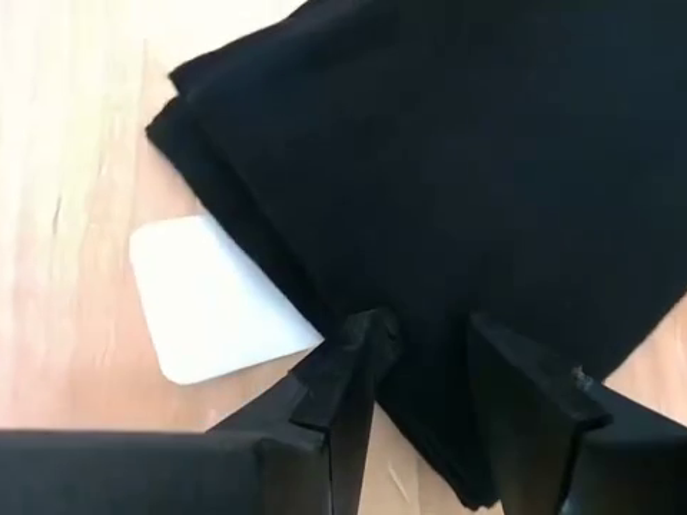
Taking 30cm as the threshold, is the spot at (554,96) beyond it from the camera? Nope
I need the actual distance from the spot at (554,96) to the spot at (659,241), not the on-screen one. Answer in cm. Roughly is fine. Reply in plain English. The Euclidean distance from the spot at (554,96) to the spot at (659,241) measures 5cm.
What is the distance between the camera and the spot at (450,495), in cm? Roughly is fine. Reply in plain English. The distance from the camera to the spot at (450,495) is 11cm.
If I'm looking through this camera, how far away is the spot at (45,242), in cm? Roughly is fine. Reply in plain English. The z-distance from the camera to the spot at (45,242) is 11cm.
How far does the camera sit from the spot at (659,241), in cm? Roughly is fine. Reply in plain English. Seen from the camera, the spot at (659,241) lies at a depth of 12cm.
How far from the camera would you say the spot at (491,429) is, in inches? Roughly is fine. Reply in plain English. The spot at (491,429) lies at roughly 4in from the camera.
